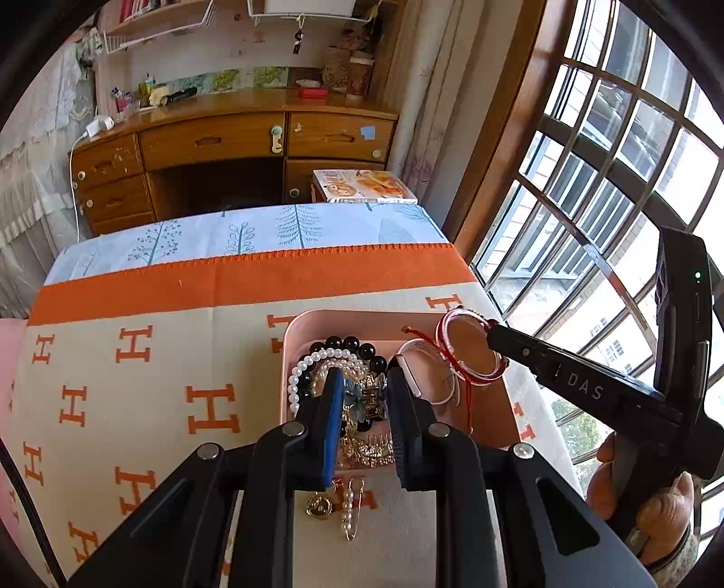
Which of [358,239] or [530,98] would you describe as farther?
[530,98]

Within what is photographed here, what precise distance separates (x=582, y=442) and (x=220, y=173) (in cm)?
148.4

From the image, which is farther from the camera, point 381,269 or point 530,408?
point 381,269

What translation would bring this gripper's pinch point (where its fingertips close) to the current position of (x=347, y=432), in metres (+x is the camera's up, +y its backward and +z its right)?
(-0.059, -0.062, -0.009)

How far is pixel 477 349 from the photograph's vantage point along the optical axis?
24.2 cm

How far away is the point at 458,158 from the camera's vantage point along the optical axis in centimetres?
72.7

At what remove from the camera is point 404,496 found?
18.2cm

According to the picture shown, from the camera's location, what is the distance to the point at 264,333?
25.5 cm

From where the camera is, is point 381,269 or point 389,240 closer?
point 381,269

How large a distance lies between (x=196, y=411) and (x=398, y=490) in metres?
0.179

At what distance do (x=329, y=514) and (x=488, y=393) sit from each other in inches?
6.59

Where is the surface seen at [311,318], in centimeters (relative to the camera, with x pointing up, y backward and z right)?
(-1.0, -22.8, -4.0)

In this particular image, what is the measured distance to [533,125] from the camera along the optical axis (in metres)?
0.509

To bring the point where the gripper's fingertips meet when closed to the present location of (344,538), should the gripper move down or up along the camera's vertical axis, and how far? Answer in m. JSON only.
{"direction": "down", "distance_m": 0.138}

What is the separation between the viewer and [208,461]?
0.188 ft

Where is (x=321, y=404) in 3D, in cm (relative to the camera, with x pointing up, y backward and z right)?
(-3.3, -9.1, -1.3)

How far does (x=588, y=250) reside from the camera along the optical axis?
0.448 m

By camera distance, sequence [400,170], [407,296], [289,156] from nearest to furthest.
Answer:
[407,296] → [289,156] → [400,170]

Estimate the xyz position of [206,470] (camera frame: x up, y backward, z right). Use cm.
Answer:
(-4.2, -5.4, -3.9)

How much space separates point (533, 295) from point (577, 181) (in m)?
1.064

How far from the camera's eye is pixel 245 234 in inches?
13.45

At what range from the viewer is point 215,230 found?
13.32 inches

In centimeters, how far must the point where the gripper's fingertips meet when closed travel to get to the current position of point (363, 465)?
10.5

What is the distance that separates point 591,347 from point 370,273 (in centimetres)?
53.6

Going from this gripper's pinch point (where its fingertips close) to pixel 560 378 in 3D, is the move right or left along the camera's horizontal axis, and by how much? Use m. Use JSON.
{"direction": "right", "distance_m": 0.089}

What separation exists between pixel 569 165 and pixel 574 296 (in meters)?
0.318

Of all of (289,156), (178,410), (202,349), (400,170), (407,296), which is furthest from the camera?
(400,170)
